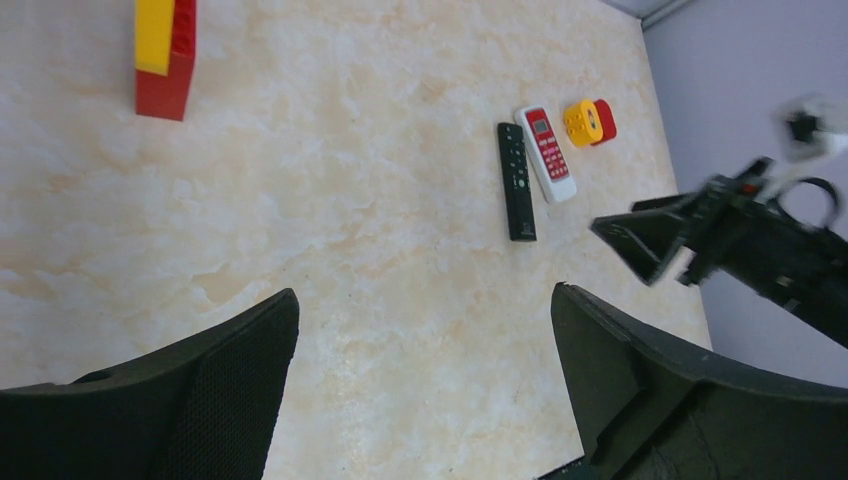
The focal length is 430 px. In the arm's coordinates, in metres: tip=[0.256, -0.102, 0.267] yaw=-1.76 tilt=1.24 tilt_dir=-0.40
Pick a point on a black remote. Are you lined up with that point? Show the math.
Black remote: at (510, 132)
Spot straight below the gripper: (266, 342)
Gap right in the image ≈ 0.263 m
Gap up in the image ≈ 0.271 m
Image right, in the arm's axes = (cos(yaw), sin(yaw)) = (cos(-1.76), sin(-1.76)) = (-0.188, -0.982)
Image up, in the arm's axes = (-sin(yaw), cos(yaw)) = (0.982, -0.188)
Move = gap right * image right + gap up * image up = 0.263 * (-0.188, -0.982) + 0.271 * (0.982, -0.188) = (0.217, -0.309) m
Goal = tip + move = (0.256, -0.102) + (0.217, -0.309) = (0.473, -0.411) m
Length of the move = sqrt(0.217^2 + (-0.309)^2) = 0.378 m
Lined up (within 0.02 m)? 0.378 >= 0.02, so no
